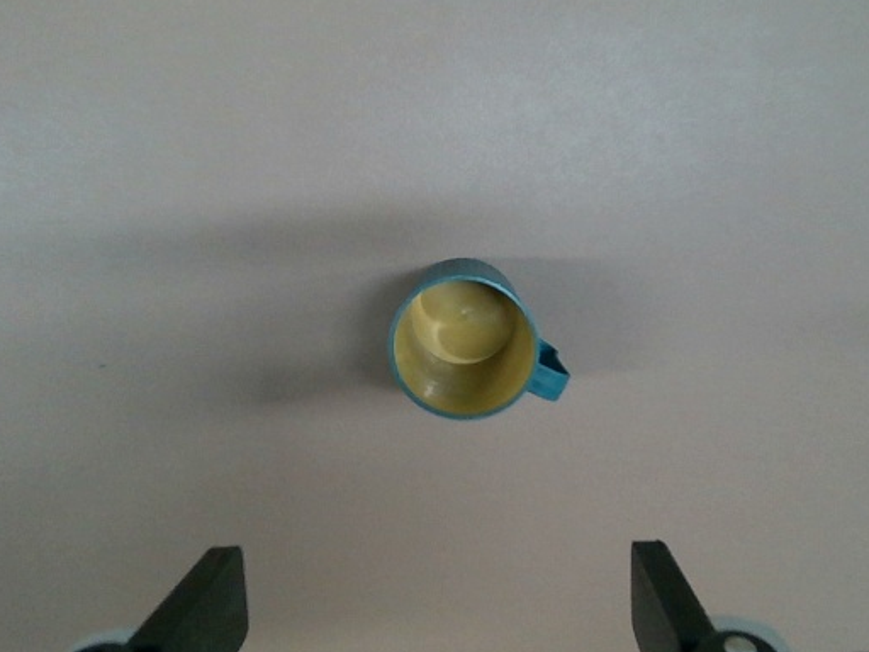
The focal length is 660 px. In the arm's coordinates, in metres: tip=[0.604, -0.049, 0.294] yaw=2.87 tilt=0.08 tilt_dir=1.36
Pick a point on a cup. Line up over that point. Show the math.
Cup: at (470, 354)
Where the gripper would land: (462, 315)
Offset right in the picture ≈ 0.005 m
Offset up in the picture ≈ -0.028 m
Picture right, in the arm's axes = (cos(yaw), sin(yaw)) = (cos(2.87), sin(2.87)) = (-0.963, 0.268)
Picture up, in the arm's axes = (-sin(yaw), cos(yaw)) = (-0.268, -0.963)
Move = offset right × picture right + offset up × picture up = 0.005 × (-0.963, 0.268) + (-0.028) × (-0.268, -0.963) = (0.003, 0.028) m
New position = tip + move = (0.604, -0.049) + (0.003, 0.028) = (0.607, -0.021) m
Length of the move = √(0.003² + 0.028²) = 0.028 m
Already lined up (within 0.02 m)? 0.028 ≥ 0.02, so no
